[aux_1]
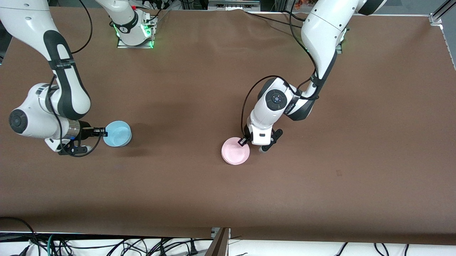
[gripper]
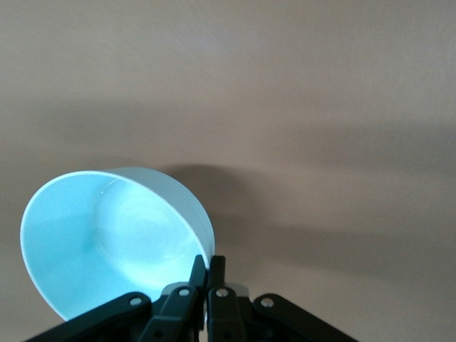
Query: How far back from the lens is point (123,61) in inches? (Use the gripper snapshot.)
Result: That's 8.0 in.
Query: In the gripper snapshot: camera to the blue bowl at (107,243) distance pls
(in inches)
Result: That's 8.0 in.
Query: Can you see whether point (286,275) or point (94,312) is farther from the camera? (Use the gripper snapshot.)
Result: I think point (286,275).
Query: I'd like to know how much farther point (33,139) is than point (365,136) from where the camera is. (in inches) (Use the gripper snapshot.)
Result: Point (33,139) is 1.9 in farther back.
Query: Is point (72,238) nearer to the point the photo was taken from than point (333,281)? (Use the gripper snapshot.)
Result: Yes.
